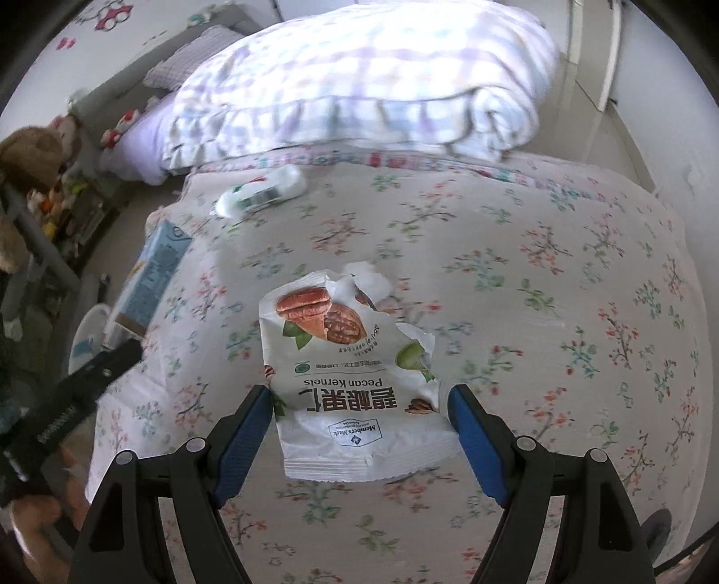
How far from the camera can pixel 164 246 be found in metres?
0.18

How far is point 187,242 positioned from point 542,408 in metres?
0.32

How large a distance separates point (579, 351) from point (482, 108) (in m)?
0.22

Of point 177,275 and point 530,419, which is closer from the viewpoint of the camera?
point 530,419

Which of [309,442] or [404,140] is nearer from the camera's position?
[309,442]

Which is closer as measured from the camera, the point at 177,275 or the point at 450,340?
the point at 450,340

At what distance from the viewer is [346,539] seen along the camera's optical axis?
149mm

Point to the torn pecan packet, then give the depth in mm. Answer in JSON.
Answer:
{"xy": [346, 369], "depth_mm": 114}

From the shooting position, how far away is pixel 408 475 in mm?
163

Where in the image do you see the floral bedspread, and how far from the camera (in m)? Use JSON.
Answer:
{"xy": [517, 252], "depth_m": 0.211}

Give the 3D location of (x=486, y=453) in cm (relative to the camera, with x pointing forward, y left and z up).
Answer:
(7.3, -3.9, -4.3)

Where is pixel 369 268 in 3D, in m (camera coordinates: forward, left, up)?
(0.222, -0.006, 0.038)

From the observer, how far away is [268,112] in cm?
26.4

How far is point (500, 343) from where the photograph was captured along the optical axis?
0.18 meters

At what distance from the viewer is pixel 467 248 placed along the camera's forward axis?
0.22 metres

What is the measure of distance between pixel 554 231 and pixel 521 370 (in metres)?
0.14

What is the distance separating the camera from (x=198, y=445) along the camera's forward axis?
0.07 meters

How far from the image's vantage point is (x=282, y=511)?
0.538ft

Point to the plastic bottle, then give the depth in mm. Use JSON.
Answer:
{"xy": [261, 191], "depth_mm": 263}

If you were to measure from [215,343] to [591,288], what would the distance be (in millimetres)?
346
